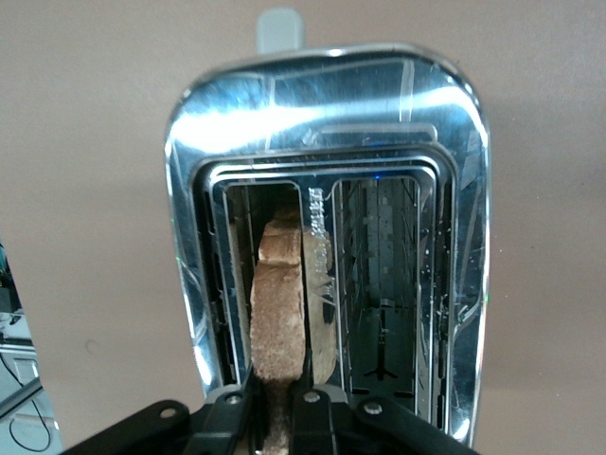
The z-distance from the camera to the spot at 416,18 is thirty centimetres.
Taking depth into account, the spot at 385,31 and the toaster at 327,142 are twenty centimetres apart.
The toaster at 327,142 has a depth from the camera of sixteen centimetres.
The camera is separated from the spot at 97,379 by forty-eight centimetres.
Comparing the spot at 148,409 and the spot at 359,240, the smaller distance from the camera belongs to the spot at 148,409.
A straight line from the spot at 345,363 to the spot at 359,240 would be seven centimetres long.
